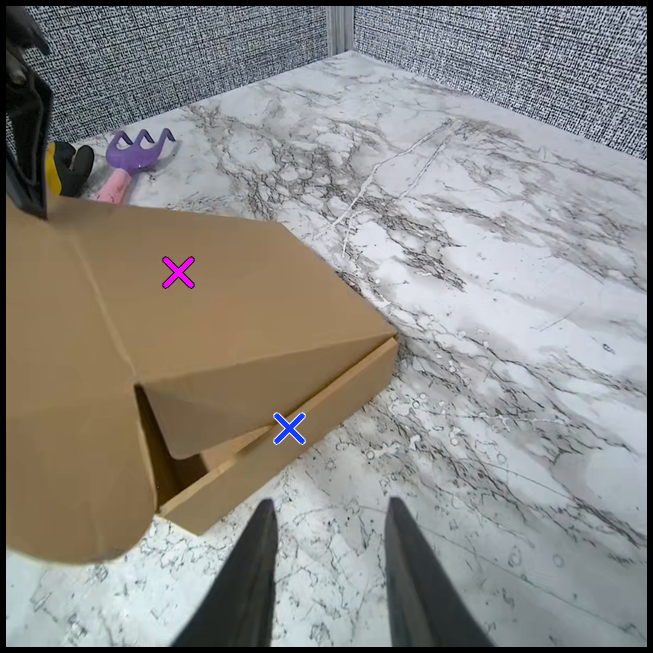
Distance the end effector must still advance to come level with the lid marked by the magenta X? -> About 12 cm, forward only.
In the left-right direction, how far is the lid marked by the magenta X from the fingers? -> 8 cm left, approximately.
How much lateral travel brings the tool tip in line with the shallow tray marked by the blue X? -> About 2 cm left, I think.
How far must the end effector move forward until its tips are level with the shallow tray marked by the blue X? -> Looks like 9 cm.
